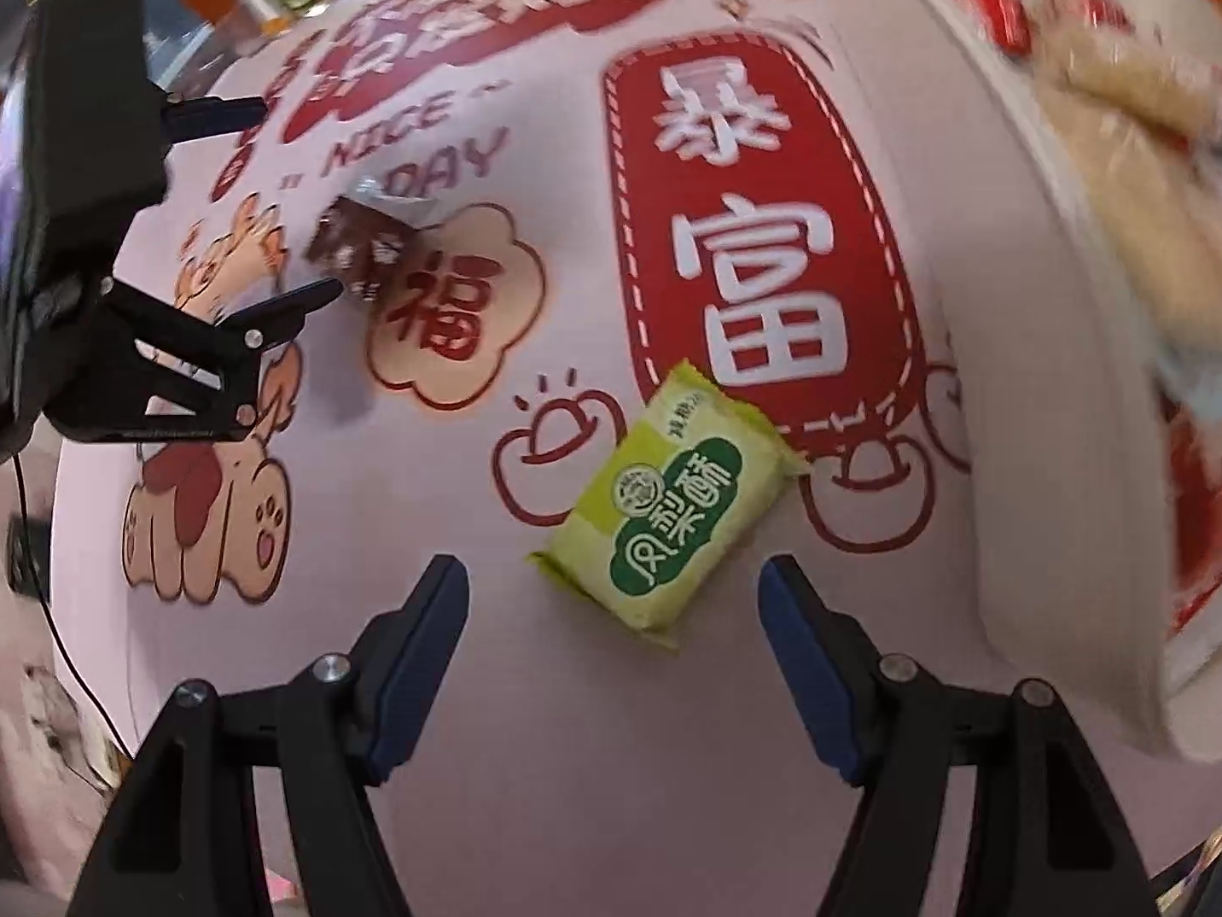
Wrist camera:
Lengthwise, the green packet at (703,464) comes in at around 6.1 cm.
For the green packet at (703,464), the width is 3.6 cm.
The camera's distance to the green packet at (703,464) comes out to 12.3 cm.
